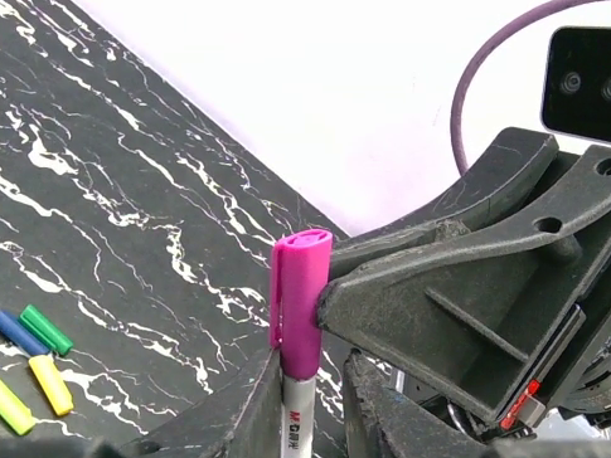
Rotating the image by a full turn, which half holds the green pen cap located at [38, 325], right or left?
left
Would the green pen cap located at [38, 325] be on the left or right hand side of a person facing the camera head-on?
right
